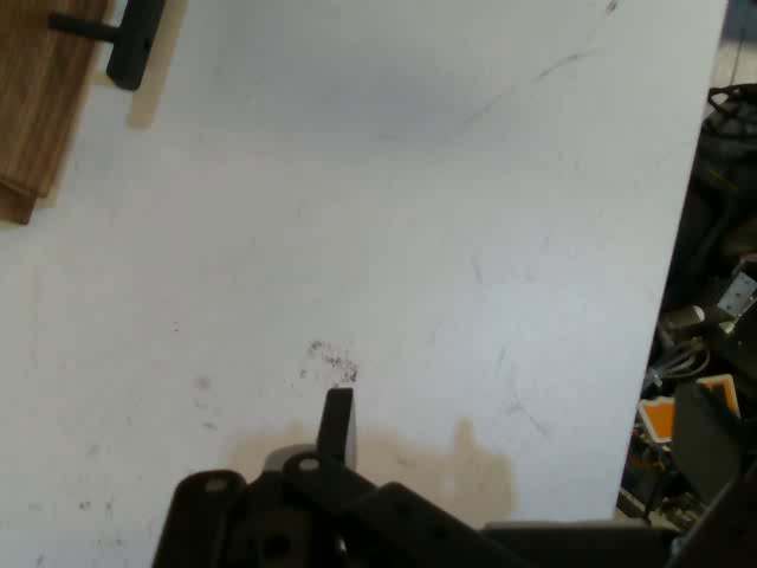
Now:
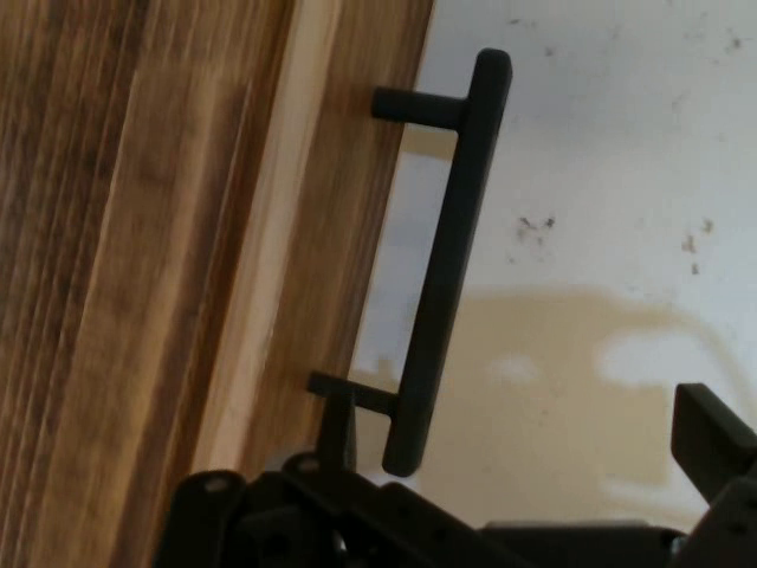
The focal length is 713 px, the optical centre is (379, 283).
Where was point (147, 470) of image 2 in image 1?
out of view
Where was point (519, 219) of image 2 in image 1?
out of view
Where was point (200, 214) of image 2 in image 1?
out of view
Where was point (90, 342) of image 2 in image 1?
out of view
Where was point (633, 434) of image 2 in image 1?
[312, 111]
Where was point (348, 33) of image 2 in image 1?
out of view
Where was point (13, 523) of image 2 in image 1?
out of view
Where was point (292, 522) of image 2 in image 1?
on the gripper
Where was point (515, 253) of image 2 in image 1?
out of view
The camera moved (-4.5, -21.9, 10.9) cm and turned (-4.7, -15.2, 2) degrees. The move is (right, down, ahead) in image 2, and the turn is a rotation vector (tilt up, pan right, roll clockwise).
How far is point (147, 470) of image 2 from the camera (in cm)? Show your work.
In image 1: out of view, so can't triangulate
Depth ~ 26.0 cm
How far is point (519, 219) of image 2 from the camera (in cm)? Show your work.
In image 1: out of view, so can't triangulate
Depth ~ 36.0 cm
